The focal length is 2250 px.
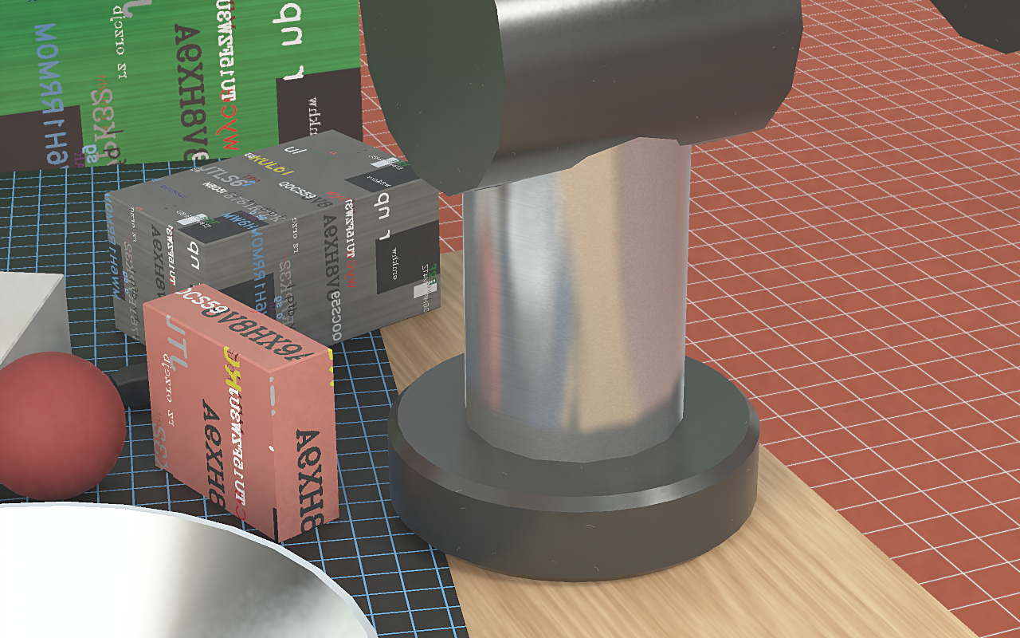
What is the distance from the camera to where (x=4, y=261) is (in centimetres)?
107.8

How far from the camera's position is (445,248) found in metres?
2.660

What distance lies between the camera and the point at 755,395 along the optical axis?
2.304 meters

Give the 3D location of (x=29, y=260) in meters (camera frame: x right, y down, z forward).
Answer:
(-0.230, -0.028, 1.078)

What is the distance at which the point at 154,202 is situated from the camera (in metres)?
0.969

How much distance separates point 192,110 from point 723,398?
53.9 cm

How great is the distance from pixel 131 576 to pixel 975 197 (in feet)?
7.115

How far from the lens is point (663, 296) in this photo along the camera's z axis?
2.644 feet

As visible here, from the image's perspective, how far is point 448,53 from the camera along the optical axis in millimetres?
753

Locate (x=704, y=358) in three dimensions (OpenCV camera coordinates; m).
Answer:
(0.205, 0.042, 2.384)

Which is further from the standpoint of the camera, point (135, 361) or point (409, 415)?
point (135, 361)

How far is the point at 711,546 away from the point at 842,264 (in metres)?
1.823

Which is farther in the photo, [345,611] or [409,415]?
[409,415]

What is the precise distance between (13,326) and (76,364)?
7.9cm

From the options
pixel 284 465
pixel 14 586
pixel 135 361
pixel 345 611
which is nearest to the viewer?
pixel 345 611

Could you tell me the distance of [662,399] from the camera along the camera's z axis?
2.703 ft

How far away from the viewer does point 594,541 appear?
0.798 m
